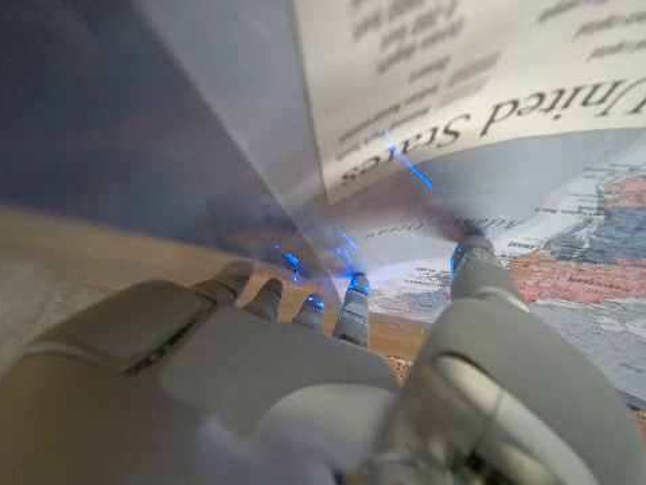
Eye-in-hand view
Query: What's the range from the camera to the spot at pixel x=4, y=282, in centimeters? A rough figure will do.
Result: About 45 cm from the camera.
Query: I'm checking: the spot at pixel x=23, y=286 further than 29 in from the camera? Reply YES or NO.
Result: NO.
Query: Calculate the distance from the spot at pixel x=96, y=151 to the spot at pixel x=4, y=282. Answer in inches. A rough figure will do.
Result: Approximately 19 in.
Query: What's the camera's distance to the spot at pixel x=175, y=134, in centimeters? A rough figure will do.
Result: Depth: 12 cm.
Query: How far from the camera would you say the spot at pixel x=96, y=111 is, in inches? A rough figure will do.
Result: Roughly 5 in.
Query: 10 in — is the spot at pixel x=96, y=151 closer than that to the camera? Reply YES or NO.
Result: YES.
